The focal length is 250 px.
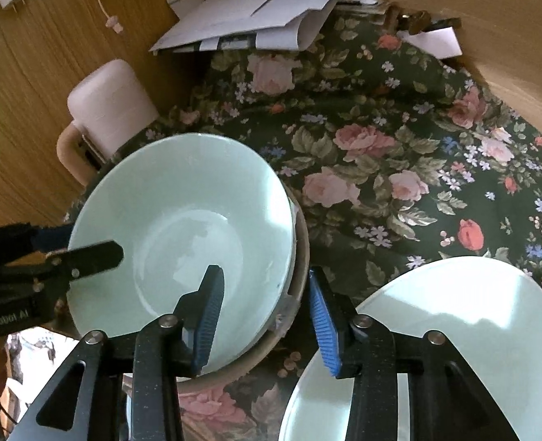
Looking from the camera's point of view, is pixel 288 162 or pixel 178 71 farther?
pixel 178 71

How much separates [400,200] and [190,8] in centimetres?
36.6

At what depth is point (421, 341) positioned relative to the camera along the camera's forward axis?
2.66 inches

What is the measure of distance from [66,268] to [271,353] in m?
0.132

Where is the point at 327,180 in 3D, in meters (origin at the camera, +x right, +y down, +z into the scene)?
(0.049, -0.034, 0.212)

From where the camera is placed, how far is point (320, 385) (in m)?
0.105

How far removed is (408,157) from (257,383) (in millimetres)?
222

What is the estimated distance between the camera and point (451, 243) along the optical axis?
0.510 ft

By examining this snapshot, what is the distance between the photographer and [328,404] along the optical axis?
0.102m

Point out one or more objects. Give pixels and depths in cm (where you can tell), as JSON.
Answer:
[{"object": "wooden wall", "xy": [24, 76]}, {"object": "dark floral tablecloth", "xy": [393, 154], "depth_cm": 21.2}, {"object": "pale lidded jug", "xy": [106, 104], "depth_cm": 18.3}]

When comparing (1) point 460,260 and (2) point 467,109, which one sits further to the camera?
(2) point 467,109

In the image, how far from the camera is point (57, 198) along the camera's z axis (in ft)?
0.746

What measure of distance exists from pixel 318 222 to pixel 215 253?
82 millimetres

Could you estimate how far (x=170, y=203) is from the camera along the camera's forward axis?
16.6 cm

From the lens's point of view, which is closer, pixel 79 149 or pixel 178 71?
pixel 79 149

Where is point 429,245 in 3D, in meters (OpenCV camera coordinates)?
(0.117, 0.020, 0.160)

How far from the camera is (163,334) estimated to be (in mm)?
68

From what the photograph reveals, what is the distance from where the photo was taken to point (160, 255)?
0.526 ft
